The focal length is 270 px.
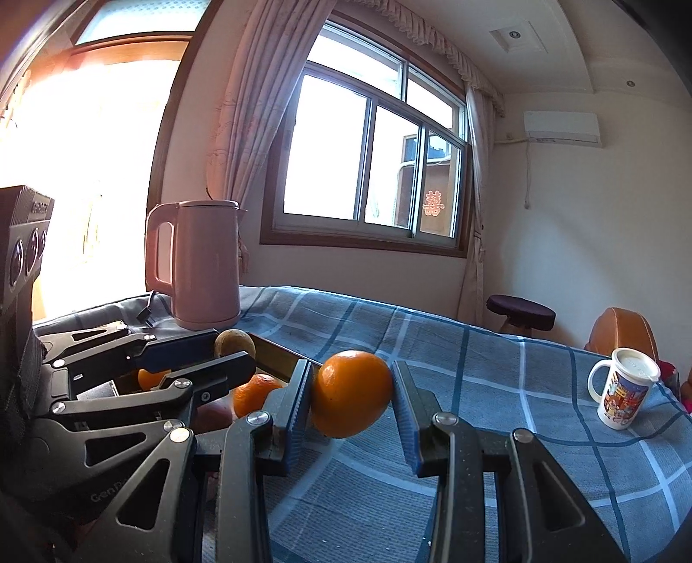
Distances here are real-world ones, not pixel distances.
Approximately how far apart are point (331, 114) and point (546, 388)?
159.3cm

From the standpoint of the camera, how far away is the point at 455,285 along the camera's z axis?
2276 mm

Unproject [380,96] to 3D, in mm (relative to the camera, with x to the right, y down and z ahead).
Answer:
(203, -1314, 1354)

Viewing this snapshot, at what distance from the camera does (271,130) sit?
0.938m

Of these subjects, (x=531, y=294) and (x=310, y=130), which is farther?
(x=531, y=294)

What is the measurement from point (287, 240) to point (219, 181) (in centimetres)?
45.2

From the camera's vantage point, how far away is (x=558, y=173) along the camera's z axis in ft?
5.339

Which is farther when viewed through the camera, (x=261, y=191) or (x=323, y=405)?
(x=261, y=191)

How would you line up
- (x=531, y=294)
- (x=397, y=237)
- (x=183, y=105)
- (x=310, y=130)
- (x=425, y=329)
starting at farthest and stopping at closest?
(x=531, y=294) → (x=397, y=237) → (x=310, y=130) → (x=183, y=105) → (x=425, y=329)

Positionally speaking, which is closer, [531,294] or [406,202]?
[406,202]

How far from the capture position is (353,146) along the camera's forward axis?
1.427 meters

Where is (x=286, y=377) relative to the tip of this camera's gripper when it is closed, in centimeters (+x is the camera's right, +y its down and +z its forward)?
(-7.8, 6.1, 18.1)

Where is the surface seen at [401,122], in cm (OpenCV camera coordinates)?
(37.2, -126.1, 157.7)

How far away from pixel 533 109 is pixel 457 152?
1060 mm

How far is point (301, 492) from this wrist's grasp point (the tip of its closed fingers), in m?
0.120

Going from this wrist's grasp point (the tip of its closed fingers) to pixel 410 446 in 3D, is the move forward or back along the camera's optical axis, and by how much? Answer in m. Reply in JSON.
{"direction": "back", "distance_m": 0.057}

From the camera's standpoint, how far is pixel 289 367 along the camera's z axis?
0.304m

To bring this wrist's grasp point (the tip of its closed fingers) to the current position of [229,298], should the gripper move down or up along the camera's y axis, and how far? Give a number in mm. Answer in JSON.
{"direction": "up", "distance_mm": 37}

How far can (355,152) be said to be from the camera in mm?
1449

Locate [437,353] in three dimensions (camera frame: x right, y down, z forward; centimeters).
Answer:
(13.6, 8.4, 38.5)

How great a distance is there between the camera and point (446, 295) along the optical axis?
222.1 cm

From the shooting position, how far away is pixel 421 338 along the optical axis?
0.410 m

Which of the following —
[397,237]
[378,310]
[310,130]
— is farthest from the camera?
[397,237]

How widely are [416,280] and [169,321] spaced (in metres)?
1.727

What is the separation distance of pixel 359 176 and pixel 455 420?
1622mm

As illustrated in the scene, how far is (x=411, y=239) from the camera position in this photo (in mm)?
1873

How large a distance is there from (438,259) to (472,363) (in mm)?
1802
